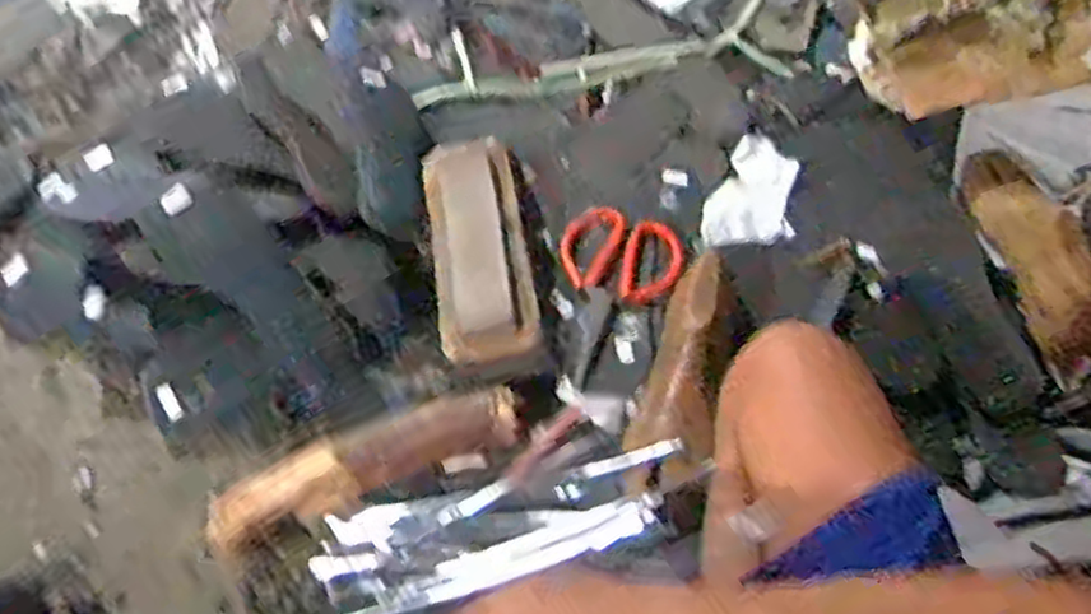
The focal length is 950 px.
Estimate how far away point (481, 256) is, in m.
0.88
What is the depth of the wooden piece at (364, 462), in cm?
82.3
